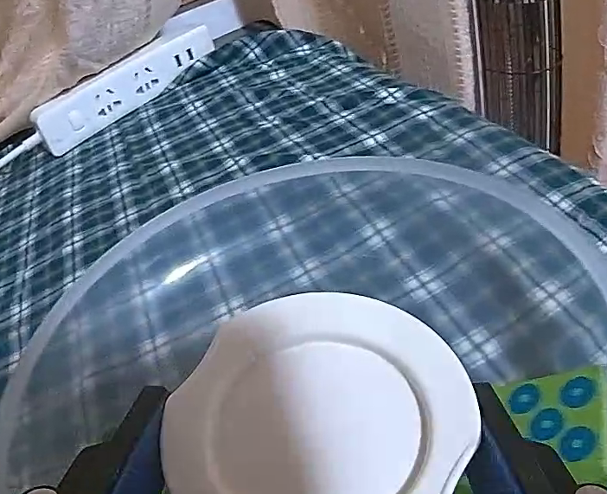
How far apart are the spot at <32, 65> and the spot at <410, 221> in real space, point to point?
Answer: Approx. 0.427 metres
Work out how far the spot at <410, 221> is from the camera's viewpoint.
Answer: Approx. 0.242 metres
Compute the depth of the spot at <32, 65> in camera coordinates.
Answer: Approx. 0.465 metres
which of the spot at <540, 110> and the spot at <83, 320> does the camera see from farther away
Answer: The spot at <540, 110>
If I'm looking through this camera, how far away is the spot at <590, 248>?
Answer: Approx. 0.162 metres
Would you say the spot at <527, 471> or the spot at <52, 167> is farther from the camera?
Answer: The spot at <52, 167>
